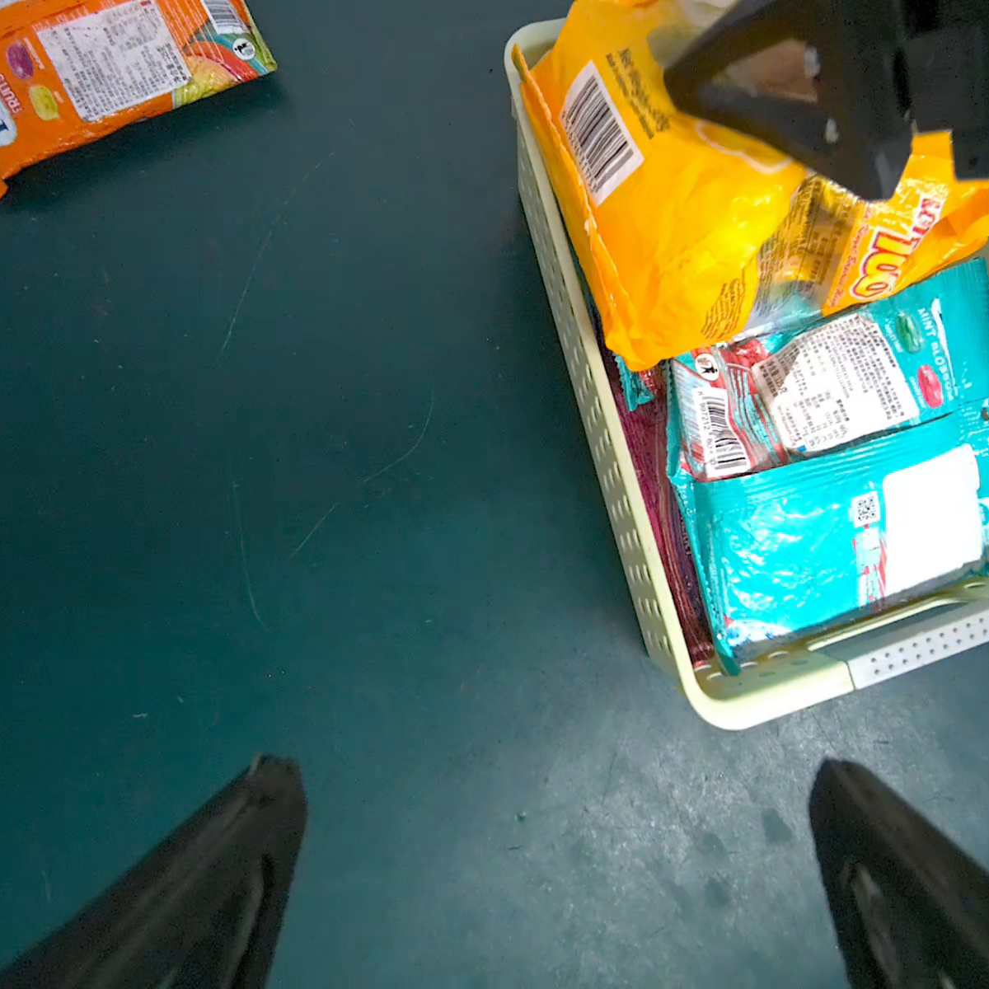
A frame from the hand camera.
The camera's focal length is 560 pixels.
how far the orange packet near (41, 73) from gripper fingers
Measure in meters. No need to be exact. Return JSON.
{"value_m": 0.40}
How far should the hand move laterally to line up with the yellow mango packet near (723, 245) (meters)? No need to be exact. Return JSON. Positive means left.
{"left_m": -0.05}
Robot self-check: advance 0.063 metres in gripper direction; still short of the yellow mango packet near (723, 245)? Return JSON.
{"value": true}
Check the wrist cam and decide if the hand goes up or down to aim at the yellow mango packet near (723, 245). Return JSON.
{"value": "up"}
